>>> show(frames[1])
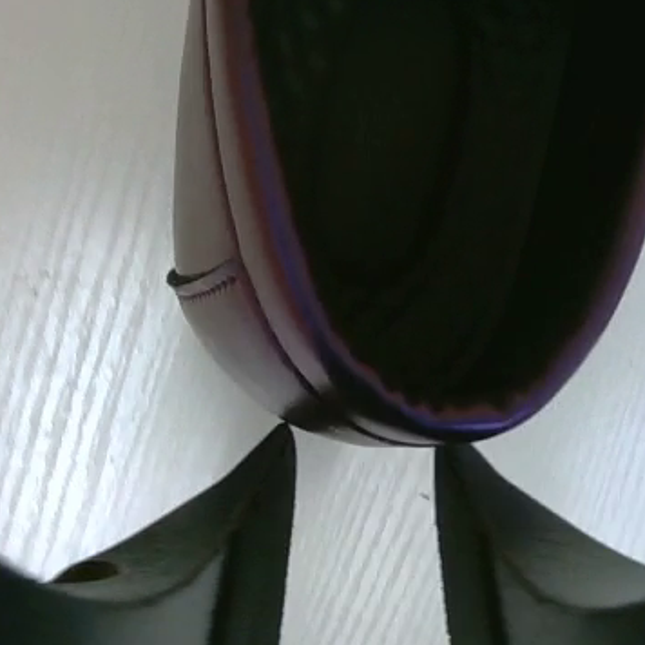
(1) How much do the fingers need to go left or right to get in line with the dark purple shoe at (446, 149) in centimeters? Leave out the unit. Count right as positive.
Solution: 1.9
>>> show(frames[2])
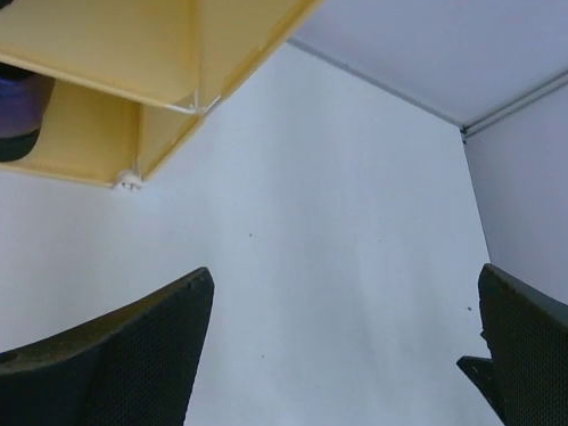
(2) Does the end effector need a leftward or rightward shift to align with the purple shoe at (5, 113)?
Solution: left
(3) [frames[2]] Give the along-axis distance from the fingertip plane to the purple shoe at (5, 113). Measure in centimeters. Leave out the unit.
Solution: 20.8
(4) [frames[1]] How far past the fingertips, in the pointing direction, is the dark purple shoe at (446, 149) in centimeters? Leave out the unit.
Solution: 5.4
